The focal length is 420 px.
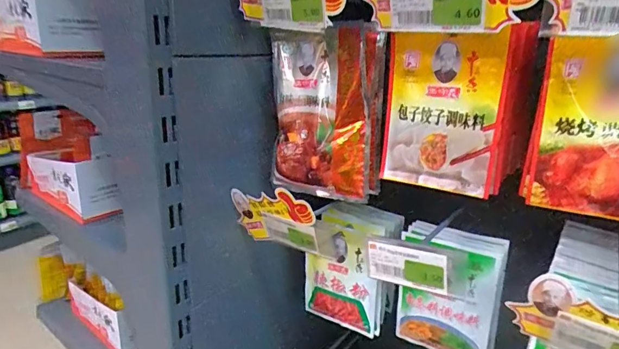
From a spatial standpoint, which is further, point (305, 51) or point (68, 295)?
point (68, 295)

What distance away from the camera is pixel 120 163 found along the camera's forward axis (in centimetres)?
64.2

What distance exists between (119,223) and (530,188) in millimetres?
605

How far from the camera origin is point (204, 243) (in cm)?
75.8

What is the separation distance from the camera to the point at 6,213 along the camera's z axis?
2.08 m

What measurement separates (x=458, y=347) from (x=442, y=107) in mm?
294

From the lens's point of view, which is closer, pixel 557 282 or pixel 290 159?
pixel 557 282

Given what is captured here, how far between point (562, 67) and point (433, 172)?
0.503 feet

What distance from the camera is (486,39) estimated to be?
0.39 m

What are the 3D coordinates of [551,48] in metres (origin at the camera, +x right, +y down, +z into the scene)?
(0.221, -0.115, 0.387)

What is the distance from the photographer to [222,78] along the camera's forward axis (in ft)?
1.77

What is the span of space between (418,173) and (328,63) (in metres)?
0.16

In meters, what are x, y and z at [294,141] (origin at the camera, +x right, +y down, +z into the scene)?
(-0.019, -0.041, 0.520)

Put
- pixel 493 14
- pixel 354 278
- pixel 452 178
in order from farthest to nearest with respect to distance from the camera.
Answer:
pixel 354 278 > pixel 452 178 > pixel 493 14

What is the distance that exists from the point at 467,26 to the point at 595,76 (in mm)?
138

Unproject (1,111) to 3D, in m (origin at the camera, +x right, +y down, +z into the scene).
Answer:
(-1.395, -0.284, 1.925)

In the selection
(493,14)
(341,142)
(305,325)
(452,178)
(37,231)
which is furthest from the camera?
(37,231)

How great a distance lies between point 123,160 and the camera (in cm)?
63.8

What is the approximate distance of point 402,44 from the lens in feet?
1.42

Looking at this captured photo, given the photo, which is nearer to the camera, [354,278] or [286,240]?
[286,240]

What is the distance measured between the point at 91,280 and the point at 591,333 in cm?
75.8

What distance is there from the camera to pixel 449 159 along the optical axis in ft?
1.43

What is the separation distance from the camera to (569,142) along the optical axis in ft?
1.29
